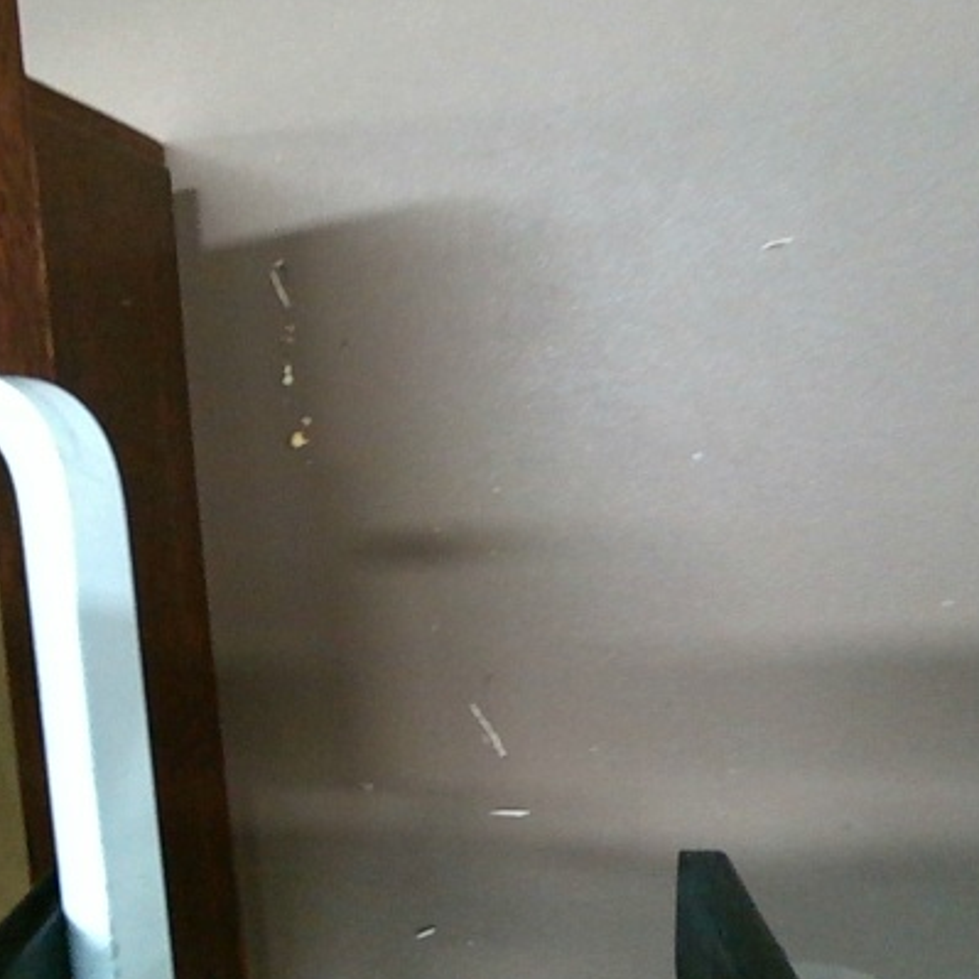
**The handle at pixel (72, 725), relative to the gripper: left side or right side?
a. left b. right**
a

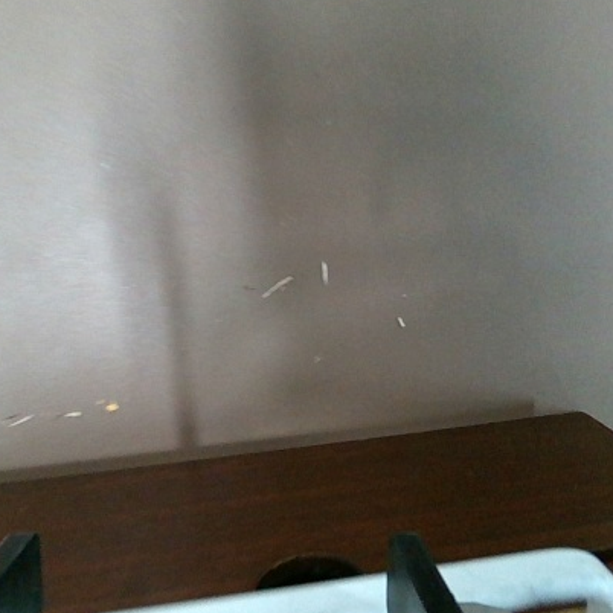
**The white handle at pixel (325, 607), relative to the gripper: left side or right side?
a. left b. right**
b

